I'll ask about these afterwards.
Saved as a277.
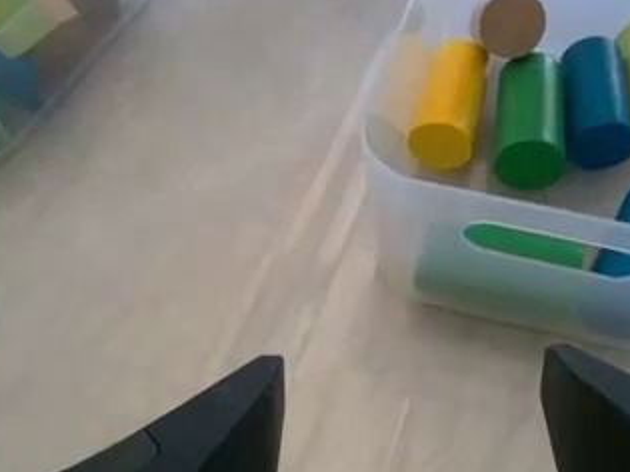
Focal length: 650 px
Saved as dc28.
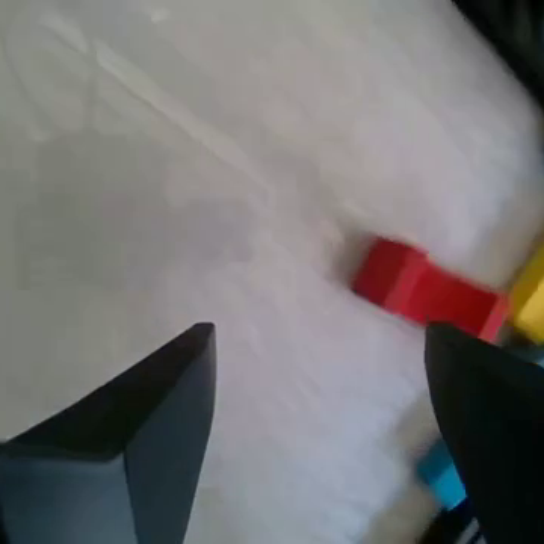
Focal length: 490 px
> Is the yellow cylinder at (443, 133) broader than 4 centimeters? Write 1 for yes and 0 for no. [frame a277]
0
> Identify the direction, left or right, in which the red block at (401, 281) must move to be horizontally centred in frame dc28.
left
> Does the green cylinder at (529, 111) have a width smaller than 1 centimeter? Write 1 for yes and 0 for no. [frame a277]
0
